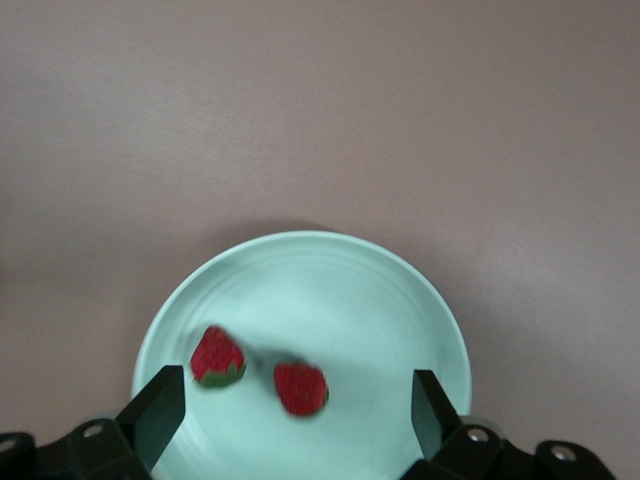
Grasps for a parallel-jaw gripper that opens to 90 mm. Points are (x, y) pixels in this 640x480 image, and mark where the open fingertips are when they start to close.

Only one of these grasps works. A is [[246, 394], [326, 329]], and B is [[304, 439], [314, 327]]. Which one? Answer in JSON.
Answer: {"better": "B", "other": "slips"}

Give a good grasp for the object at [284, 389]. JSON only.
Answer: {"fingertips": [[258, 385], [343, 379]]}

